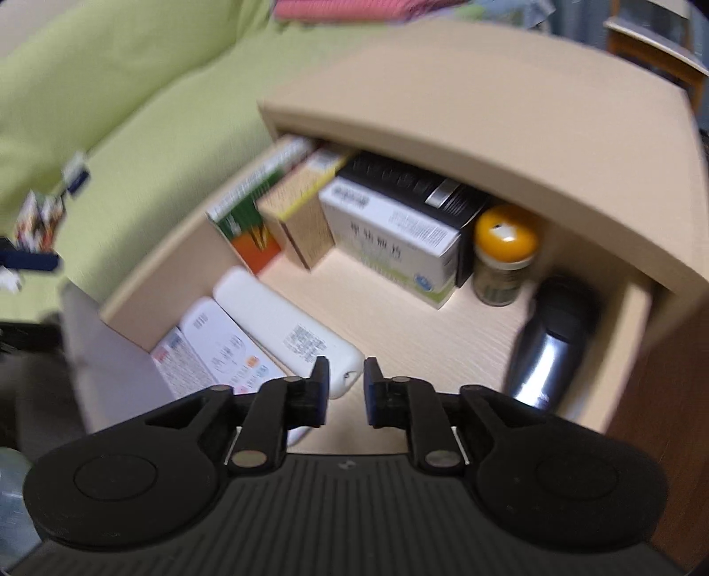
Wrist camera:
Tell me how far into the scene pixel (471, 180) sits, measured from the camera.
A) 186 millimeters
B) 126 millimeters

A) 186 millimeters

What's the length of the vector from pixel (255, 252) to pixel (505, 222)?
A) 223 millimeters
B) 26 millimeters
C) 109 millimeters
D) 53 millimeters

A) 223 millimeters

please estimate depth for pixel (505, 222)
A) 120 millimeters
B) 202 millimeters

B) 202 millimeters

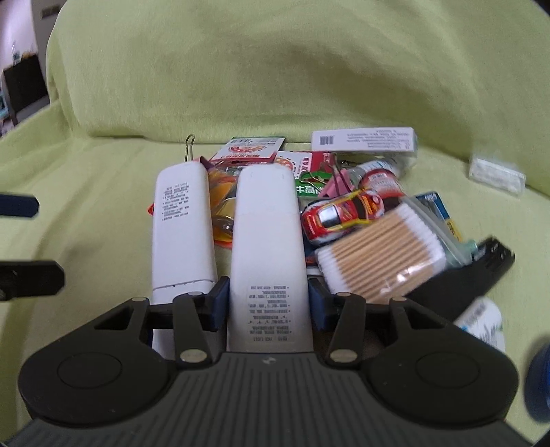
Tell me how far into the scene pixel (58, 231) sits, measured from the camera.
A) 489 millimeters
B) 253 millimeters

B) 253 millimeters

What's the length of the vector from pixel (378, 112) to pixel (72, 146)?
A) 346 millimeters
B) 697 millimeters

B) 697 millimeters

please estimate depth for pixel (485, 200)
A) 427 millimeters
B) 233 millimeters

B) 233 millimeters

